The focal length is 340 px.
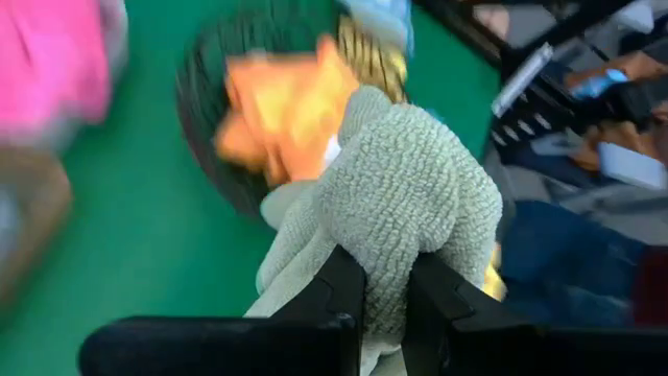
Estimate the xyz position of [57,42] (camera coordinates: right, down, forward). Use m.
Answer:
(-0.293, -0.156, 0.351)

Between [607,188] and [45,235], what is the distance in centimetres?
144.9

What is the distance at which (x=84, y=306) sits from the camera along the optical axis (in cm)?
38.6

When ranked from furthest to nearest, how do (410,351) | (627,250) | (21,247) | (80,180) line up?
(627,250) → (80,180) → (21,247) → (410,351)

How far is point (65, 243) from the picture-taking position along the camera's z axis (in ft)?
1.28

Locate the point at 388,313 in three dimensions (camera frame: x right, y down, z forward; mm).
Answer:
(13, 30, 82)

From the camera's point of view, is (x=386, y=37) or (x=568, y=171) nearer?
(x=386, y=37)

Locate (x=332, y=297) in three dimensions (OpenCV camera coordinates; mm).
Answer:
(-1, 20, 65)

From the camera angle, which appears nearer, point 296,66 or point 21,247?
point 21,247

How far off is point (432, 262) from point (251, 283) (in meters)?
0.42

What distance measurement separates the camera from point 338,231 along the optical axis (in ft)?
0.29

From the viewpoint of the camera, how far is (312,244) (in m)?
0.10

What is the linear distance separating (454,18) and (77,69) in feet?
2.23

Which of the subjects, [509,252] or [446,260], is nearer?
[446,260]

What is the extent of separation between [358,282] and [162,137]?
0.47m

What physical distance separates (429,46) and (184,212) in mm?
575

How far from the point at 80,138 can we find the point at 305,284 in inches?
18.05

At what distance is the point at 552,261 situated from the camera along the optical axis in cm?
79.5

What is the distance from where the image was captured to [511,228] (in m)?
0.82

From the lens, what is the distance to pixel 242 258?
1.525 ft

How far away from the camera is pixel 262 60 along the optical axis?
47.8 centimetres

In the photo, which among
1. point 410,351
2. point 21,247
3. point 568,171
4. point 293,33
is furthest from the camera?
point 568,171

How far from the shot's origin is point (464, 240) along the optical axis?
0.297ft
